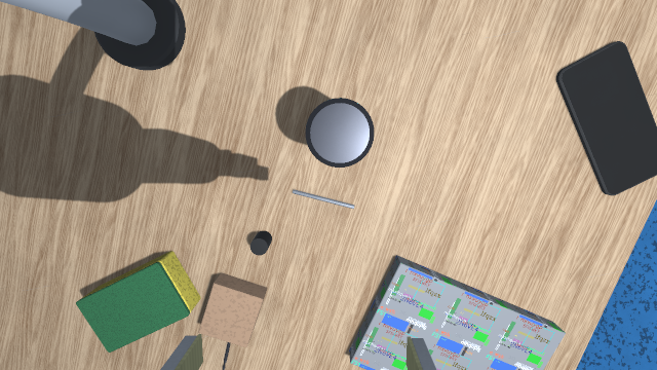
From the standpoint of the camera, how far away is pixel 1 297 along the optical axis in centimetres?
43.6

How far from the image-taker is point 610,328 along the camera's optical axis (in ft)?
1.865

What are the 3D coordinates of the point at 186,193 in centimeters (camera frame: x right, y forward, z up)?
(-16.6, 41.2, -1.0)

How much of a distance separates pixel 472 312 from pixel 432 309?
0.153 feet

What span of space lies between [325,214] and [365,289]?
107 mm

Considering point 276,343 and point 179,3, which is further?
point 276,343

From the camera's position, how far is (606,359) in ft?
1.838

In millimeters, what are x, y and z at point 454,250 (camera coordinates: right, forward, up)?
(151, 422, -78)

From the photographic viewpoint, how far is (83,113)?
1.301 ft

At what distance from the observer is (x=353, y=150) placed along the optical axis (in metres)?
0.268

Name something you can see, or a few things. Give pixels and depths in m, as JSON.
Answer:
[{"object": "box", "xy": [232, 309], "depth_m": 0.404}, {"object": "sponge", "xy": [140, 302], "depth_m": 0.392}, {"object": "cap", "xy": [261, 243], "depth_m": 0.391}, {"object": "can", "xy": [340, 133], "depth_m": 0.266}, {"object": "phone", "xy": [611, 117], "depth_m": 0.385}]

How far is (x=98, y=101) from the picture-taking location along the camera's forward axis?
39.4cm

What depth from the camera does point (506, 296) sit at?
1.416 feet

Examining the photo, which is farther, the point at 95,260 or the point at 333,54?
the point at 95,260

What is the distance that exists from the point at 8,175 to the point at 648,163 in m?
0.731

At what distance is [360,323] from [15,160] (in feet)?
1.476

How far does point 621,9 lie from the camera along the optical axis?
0.374m

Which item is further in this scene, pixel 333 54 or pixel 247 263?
pixel 247 263
